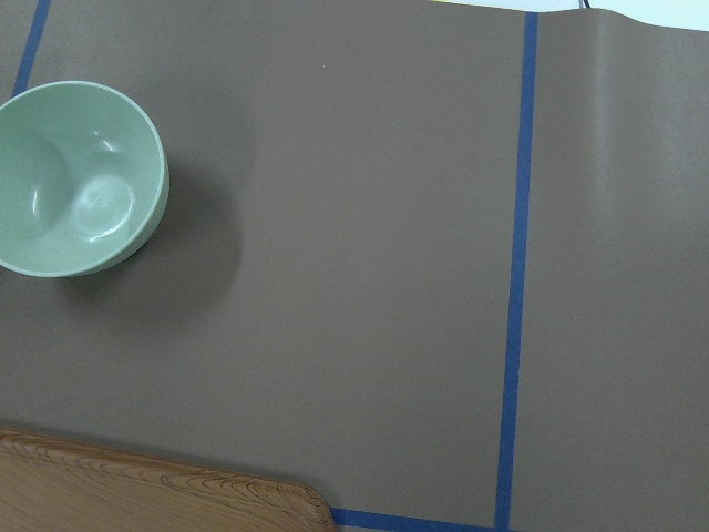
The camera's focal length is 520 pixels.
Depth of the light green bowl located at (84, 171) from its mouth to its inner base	2.0in
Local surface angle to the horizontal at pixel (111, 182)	10 deg
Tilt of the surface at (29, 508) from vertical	89 deg
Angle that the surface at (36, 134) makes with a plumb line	32 deg
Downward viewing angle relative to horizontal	77 deg
